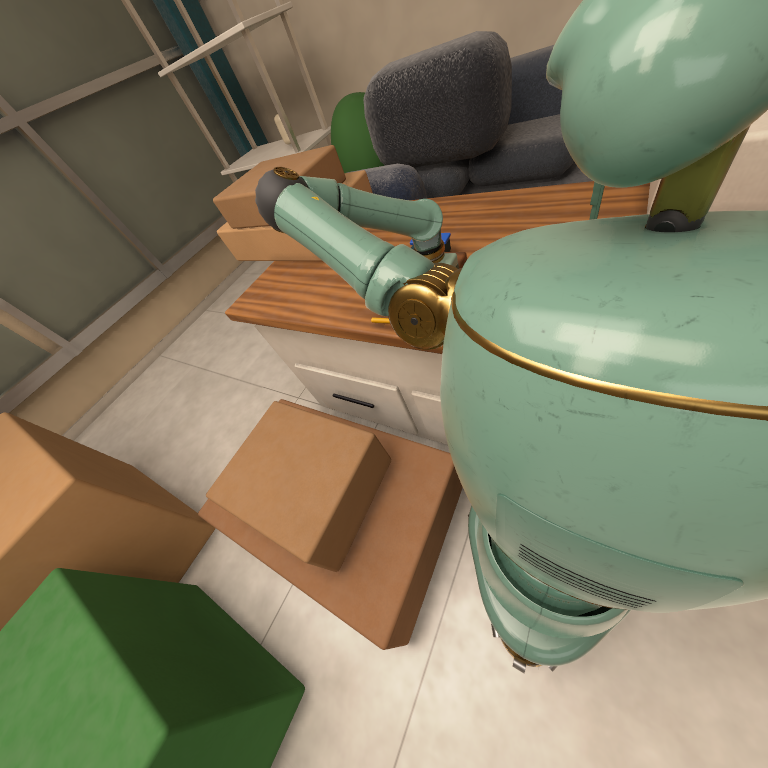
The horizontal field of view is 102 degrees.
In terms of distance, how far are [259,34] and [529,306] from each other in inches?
143.30

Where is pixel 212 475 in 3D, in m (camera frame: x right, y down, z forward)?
(-0.991, 0.529, 1.783)

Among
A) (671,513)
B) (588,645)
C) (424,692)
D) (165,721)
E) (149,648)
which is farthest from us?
(424,692)

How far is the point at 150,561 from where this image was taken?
1.316 m

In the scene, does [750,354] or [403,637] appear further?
[403,637]

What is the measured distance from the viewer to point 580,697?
88.3 centimetres

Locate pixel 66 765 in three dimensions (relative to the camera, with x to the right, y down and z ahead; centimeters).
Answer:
(-66.6, 80.0, 64.7)

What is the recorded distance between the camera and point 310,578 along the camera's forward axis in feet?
3.363

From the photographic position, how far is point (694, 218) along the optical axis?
248 millimetres

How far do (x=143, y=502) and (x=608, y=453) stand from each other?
159.5 cm

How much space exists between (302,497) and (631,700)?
3.538 feet

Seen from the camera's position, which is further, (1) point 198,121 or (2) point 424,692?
(1) point 198,121

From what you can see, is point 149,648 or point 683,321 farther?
point 149,648

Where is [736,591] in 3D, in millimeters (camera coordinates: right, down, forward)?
(275, 162, 241)

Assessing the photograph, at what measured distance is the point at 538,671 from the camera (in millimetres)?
938

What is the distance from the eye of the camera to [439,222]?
63.1 centimetres

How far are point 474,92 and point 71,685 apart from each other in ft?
7.520

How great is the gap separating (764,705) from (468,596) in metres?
0.739

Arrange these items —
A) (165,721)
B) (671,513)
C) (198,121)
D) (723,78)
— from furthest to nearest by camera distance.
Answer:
(198,121) → (165,721) → (671,513) → (723,78)

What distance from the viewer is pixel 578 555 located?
0.930 feet

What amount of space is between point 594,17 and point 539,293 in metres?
0.164

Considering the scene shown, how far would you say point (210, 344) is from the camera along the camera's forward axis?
8.722 ft

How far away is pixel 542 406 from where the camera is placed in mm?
230
